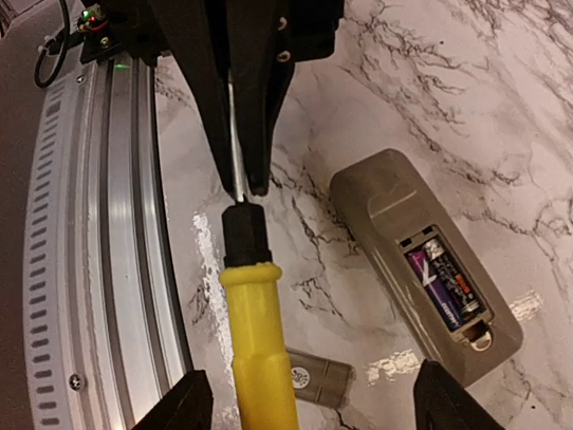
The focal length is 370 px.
How far must the end effector move forward until its tips are level with the purple-blue battery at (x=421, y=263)? Answer in a sentence.
Depth-wise, along the approach, the purple-blue battery lies in front of the fingers by 0.076 m.
Is the purple-blue battery leftward or rightward of the gripper? Answer in a sentence.
Relative to the gripper, the purple-blue battery is on the right.
I need the distance from the fingertips to the yellow handle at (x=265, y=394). Answer in a sentence.
The straight-line distance between the gripper tips and the yellow handle is 0.014 m.
